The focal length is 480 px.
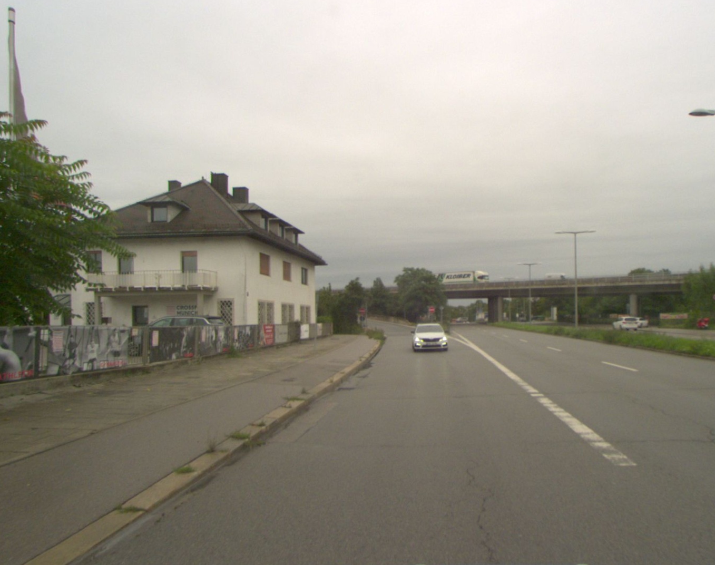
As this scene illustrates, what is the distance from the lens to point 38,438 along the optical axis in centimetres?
696

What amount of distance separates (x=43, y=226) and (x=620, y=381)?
11.5 metres

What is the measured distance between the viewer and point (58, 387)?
10112mm

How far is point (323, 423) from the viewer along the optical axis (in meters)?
8.26

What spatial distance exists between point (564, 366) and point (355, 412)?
776 cm

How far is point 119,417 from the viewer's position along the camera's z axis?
27.1ft

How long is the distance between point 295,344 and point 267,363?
10347mm

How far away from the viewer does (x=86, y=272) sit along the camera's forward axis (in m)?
10.3

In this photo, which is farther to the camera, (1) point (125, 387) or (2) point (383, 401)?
(1) point (125, 387)

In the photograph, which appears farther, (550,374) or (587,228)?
(587,228)

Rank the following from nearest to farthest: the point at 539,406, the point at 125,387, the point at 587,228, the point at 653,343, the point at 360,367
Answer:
the point at 539,406
the point at 125,387
the point at 360,367
the point at 653,343
the point at 587,228

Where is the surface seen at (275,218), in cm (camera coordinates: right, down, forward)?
(-530, -427, 3475)

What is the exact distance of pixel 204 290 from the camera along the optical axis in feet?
94.2

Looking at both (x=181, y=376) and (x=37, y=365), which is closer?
(x=37, y=365)

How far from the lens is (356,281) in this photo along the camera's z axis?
60.3 metres

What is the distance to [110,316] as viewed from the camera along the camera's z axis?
31.3 meters

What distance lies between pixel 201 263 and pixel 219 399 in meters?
21.4

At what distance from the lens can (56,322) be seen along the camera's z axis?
33.1ft

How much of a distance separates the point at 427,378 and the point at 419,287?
206ft

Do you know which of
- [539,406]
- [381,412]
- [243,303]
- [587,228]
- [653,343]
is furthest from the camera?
[587,228]

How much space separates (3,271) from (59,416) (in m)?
2.59

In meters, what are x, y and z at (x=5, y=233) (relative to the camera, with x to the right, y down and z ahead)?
(-5.51, -0.72, 8.60)

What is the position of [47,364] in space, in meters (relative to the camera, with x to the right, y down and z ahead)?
(-5.83, 1.63, 10.01)
